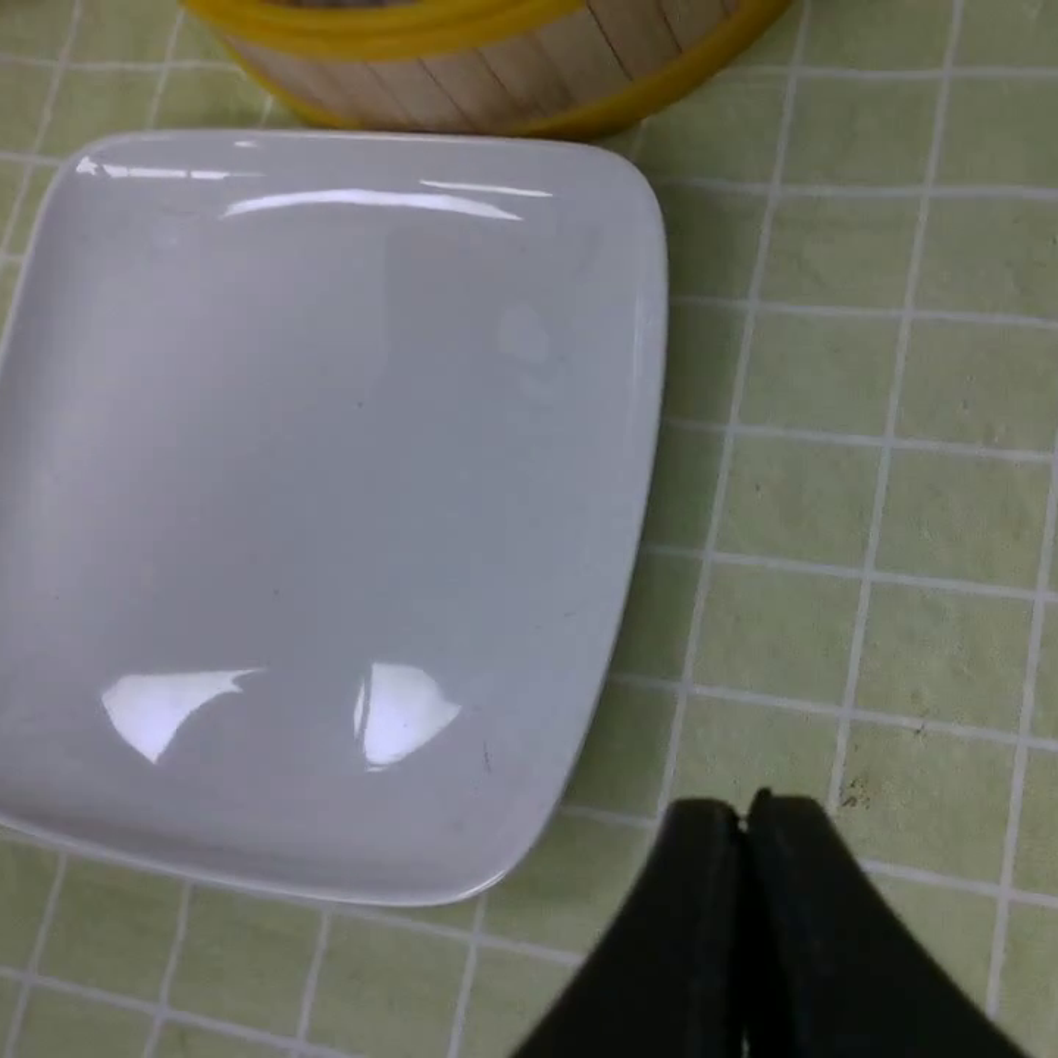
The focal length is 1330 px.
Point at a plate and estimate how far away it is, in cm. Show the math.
Location: (288, 487)
Edge pixels: (206, 882), (379, 136)
Span in pixels = √((379 − 206)² + (882 − 136)²) = 766 px
Physical span ≈ 24.0 cm
Distance = focal length × physical span / span in pixels = 1330 × 24.0 / 766 = 41.7 cm
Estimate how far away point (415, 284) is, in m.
0.433
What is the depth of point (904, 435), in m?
0.381
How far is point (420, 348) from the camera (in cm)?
42.7
